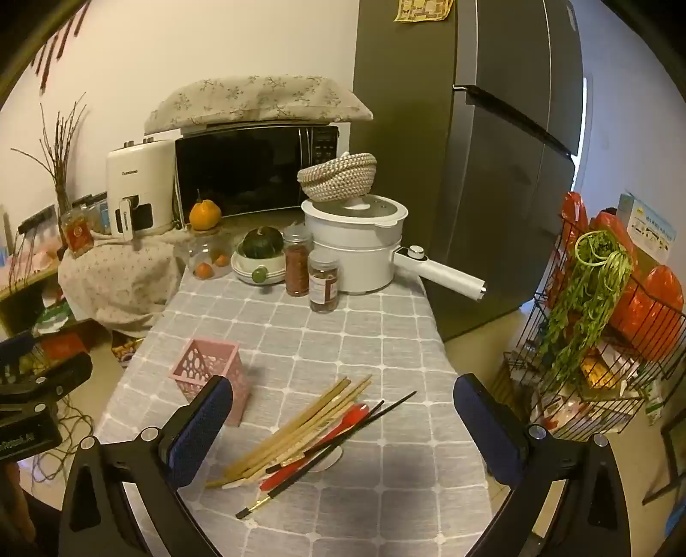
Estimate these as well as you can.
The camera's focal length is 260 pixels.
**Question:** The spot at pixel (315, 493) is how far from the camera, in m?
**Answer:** Roughly 0.250 m

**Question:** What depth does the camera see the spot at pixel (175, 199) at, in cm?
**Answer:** Roughly 64.5 cm

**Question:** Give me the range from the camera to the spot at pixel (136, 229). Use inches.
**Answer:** Roughly 22.3 in

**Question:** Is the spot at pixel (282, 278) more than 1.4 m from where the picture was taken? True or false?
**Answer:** False

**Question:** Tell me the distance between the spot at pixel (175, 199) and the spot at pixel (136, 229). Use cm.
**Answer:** Roughly 15.4 cm

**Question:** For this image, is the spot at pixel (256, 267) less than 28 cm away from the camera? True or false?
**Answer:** False

